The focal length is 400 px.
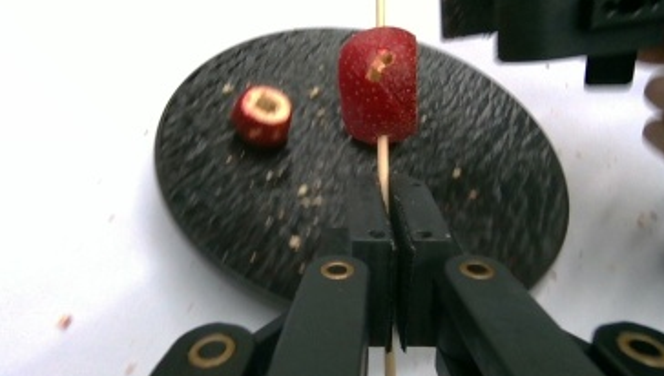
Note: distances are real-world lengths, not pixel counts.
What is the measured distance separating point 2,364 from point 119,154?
0.10m

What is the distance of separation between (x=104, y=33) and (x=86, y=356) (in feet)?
0.71

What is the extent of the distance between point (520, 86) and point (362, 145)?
0.518 feet

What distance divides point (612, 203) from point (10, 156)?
325mm

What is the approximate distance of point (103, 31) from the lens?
271mm

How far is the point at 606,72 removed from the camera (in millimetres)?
157

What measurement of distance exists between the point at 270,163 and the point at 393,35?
0.12 meters

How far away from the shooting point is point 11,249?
16.7 centimetres

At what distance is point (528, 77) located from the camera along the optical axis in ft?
1.01

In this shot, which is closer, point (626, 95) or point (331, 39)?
point (331, 39)

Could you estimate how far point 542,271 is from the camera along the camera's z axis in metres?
0.17

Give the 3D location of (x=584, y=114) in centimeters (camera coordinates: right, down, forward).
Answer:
(18.7, -5.5, 28.4)

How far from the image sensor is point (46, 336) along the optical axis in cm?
14.7

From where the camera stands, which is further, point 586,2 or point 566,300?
point 566,300

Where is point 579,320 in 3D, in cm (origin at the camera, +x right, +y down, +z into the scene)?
(11.3, 6.0, 17.6)

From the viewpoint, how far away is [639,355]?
0.178 ft

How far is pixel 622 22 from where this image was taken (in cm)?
9.5

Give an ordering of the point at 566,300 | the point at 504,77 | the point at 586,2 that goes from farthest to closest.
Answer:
the point at 504,77, the point at 566,300, the point at 586,2

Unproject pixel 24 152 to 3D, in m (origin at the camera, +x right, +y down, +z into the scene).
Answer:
(-0.152, -0.018, 0.199)

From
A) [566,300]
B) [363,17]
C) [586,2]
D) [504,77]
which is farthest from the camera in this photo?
[363,17]

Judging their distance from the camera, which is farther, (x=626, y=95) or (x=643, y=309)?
(x=626, y=95)

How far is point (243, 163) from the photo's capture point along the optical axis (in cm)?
19.6
